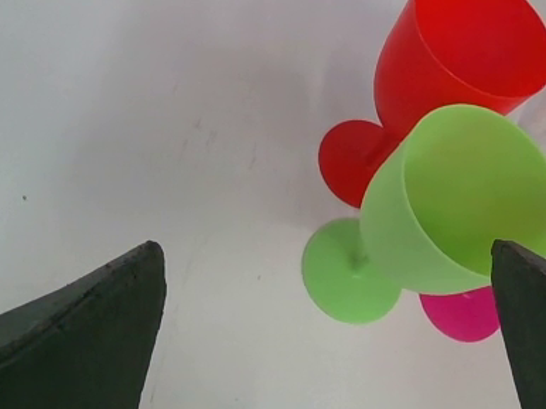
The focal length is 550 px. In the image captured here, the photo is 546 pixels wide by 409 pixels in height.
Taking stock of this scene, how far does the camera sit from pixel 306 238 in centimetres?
39.0

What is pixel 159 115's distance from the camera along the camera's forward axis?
1.303ft

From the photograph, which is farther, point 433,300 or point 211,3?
point 211,3

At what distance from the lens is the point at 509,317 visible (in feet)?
0.426

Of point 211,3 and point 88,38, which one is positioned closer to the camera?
point 88,38

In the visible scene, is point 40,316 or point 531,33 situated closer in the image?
point 40,316

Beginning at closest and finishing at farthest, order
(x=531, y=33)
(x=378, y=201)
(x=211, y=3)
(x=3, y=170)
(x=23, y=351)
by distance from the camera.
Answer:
(x=23, y=351)
(x=378, y=201)
(x=531, y=33)
(x=3, y=170)
(x=211, y=3)

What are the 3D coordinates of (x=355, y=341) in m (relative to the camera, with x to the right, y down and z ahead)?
(0.056, 0.093, 0.372)

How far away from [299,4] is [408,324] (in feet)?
0.899

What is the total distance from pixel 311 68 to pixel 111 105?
15.5 cm

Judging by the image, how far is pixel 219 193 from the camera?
0.387 meters

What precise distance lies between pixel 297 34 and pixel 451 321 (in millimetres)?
256

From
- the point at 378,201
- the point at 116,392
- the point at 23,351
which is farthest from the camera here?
the point at 378,201

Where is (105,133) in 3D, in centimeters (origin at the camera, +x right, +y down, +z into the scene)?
(-11.2, -4.8, 38.4)

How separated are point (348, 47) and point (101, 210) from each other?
0.237m

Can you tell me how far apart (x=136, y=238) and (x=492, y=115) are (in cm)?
23.2

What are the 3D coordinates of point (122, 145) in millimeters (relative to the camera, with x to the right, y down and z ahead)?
(-101, -40, 384)

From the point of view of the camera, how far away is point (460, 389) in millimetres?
376

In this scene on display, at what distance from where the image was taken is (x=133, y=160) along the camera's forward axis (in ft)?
1.254

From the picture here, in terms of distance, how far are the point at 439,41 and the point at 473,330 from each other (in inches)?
8.22

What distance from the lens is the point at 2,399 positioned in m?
0.082

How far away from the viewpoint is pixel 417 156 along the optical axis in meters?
0.271

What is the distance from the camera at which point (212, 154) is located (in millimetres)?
395
